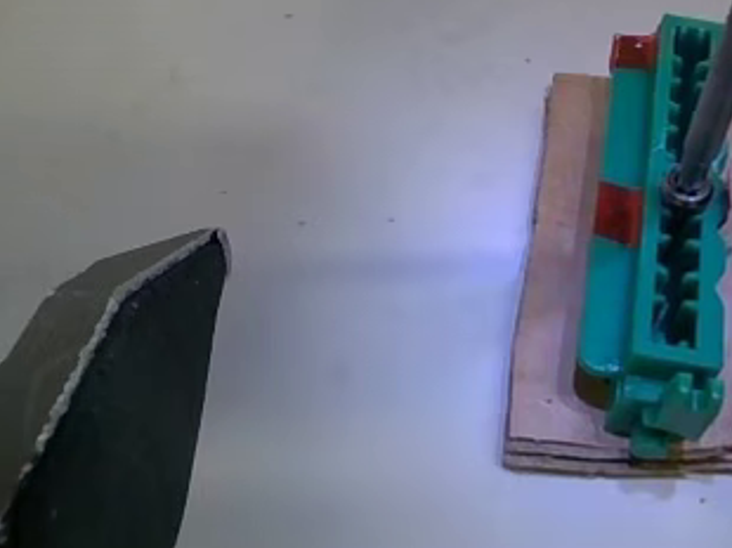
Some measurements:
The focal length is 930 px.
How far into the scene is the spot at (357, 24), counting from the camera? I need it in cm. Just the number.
12.3
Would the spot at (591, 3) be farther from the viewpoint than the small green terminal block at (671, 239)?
Yes
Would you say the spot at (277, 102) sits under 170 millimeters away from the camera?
Yes
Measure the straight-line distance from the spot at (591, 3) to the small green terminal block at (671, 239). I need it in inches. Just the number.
1.8
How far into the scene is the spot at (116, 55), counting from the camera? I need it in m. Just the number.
0.125
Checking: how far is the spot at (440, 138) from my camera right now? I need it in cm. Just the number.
11.3
